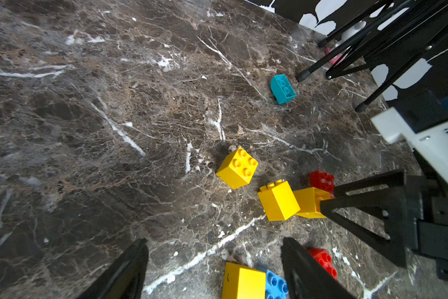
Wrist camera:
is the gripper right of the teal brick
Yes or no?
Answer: no
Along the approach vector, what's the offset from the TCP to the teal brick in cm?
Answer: 27.5 cm
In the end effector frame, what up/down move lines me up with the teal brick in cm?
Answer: up: 3.5 cm
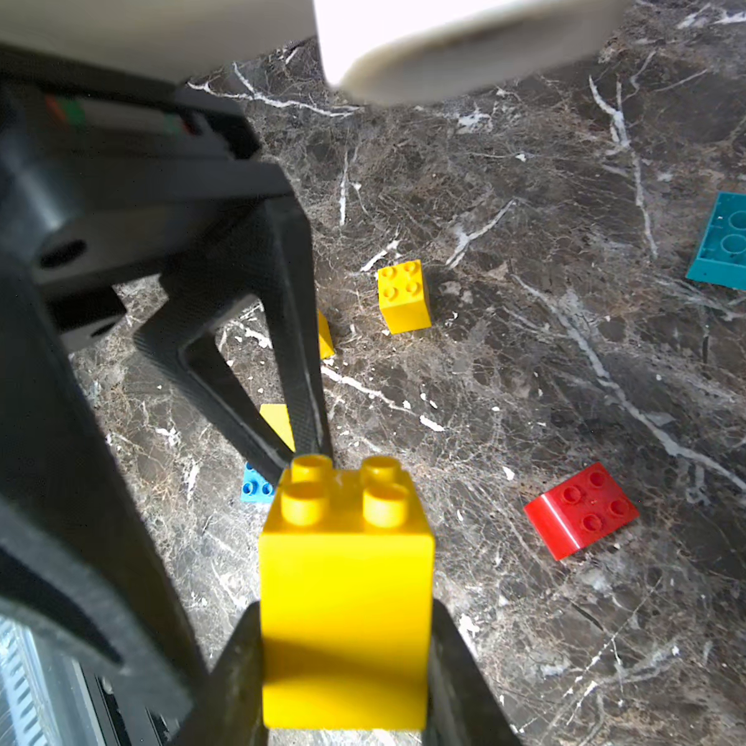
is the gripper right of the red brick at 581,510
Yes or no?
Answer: no
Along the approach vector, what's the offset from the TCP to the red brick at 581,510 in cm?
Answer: 11.7 cm
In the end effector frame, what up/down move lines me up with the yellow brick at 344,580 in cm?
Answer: up: 2.4 cm
